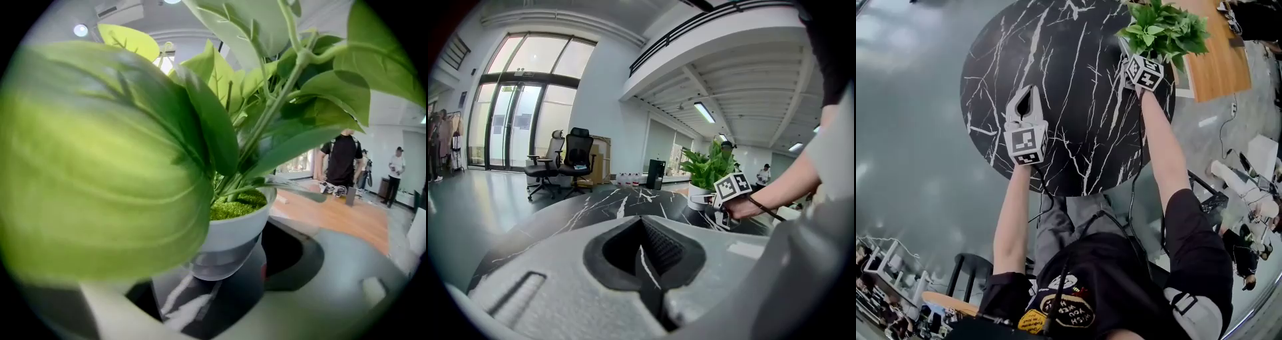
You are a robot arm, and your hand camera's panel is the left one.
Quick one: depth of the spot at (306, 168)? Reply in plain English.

The distance from the camera to the spot at (306, 168) is 12.1 ft.

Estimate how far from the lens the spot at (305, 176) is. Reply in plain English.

In camera coordinates, the spot at (305, 176) has a depth of 12.0 ft.

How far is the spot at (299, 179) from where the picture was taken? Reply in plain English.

The distance between the lens and the spot at (299, 179) is 11.5 ft.

